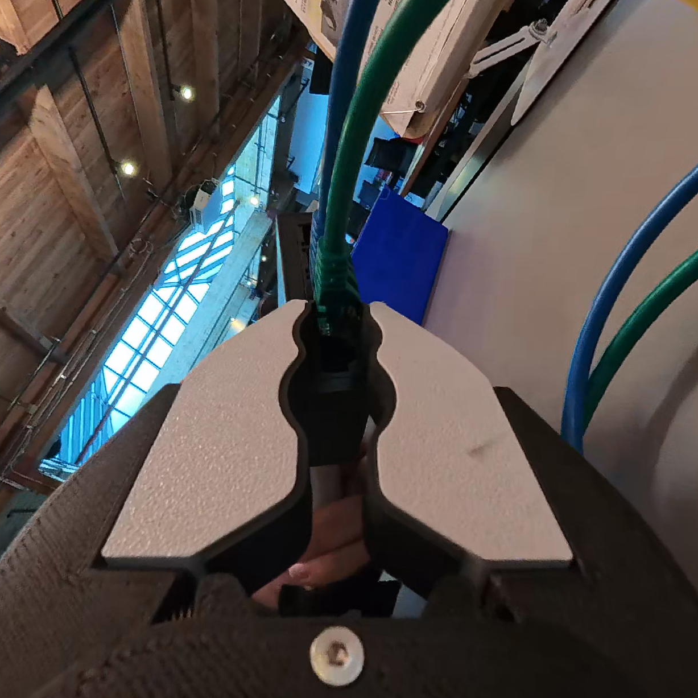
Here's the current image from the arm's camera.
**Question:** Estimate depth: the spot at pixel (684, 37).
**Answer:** It's about 0.236 m away.

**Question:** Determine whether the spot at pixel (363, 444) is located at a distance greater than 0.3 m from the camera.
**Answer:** no

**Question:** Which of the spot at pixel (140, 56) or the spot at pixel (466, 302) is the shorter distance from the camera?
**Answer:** The spot at pixel (466, 302) is in front.

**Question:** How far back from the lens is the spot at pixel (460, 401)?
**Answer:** 0.092 m or so.

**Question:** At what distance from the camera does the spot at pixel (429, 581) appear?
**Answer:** Maybe 0.071 m.

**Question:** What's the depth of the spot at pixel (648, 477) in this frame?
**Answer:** That's 0.139 m.

